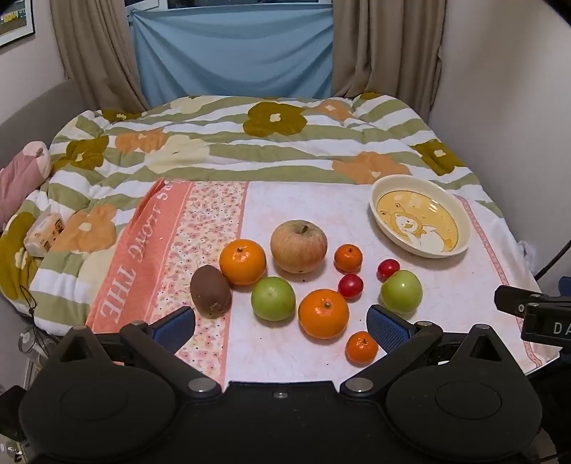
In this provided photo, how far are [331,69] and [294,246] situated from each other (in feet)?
4.80

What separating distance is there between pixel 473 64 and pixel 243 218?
1.33 meters

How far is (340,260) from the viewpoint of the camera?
349mm

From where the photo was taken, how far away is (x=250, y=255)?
0.32m

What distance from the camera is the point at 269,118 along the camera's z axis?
982 mm

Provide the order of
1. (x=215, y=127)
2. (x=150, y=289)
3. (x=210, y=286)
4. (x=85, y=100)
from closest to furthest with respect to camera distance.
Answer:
(x=210, y=286) < (x=150, y=289) < (x=215, y=127) < (x=85, y=100)

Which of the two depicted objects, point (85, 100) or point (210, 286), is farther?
point (85, 100)

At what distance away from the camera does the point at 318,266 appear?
367 mm

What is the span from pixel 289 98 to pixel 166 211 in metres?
1.14

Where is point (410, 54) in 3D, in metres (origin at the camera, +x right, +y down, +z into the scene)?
(0.706, -1.055, 1.027)

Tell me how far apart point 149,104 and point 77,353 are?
173.6 cm

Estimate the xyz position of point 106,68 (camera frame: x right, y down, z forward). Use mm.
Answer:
(-973, -1001, 980)

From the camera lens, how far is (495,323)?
0.966 feet

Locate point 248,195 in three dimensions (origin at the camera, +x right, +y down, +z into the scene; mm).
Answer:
(-57, -93, 462)

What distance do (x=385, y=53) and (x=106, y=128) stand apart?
4.639 ft

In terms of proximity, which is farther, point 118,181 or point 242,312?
point 118,181

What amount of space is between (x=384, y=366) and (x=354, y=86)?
1.43m

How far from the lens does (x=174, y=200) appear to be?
451 mm

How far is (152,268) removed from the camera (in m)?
0.35

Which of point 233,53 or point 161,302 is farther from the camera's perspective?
point 233,53

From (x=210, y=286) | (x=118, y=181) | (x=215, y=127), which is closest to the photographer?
(x=210, y=286)

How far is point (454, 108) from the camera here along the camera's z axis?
1.04m

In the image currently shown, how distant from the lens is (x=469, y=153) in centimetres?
101.6
